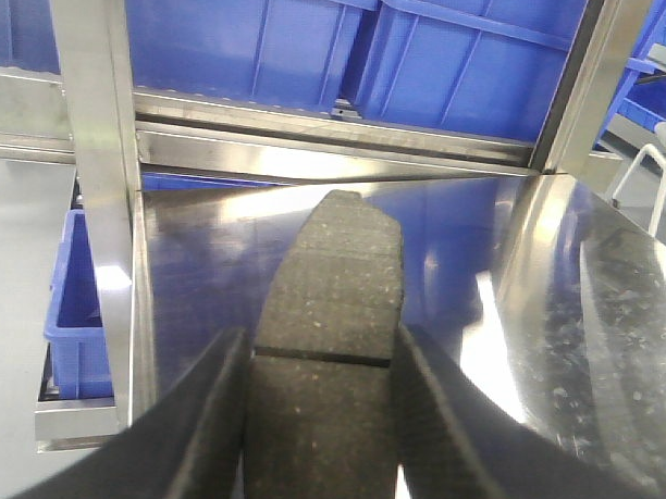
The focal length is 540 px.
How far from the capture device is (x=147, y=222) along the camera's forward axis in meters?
0.569

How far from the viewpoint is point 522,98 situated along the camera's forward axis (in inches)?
32.13

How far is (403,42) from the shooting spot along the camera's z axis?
71.2 cm

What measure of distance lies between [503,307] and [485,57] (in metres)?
0.405

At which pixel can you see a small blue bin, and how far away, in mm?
[79, 306], 942 mm

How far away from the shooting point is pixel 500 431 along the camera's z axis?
77 mm

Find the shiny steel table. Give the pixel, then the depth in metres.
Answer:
[510,306], 0.528 metres

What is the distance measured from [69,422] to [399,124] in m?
0.685

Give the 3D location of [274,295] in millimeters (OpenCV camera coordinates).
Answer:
(-13, 10, 120)

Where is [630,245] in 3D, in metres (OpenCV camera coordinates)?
(0.355, -0.006, 0.652)

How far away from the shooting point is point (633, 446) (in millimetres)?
410

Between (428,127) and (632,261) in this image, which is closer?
(632,261)

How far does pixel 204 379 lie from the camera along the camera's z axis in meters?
0.091

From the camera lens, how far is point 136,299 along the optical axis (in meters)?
0.470

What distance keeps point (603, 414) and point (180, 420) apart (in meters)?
0.433

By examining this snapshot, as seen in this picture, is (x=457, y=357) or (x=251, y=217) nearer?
(x=457, y=357)

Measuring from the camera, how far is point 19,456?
3.912ft

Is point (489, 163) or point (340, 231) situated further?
point (489, 163)

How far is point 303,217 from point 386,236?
0.466m
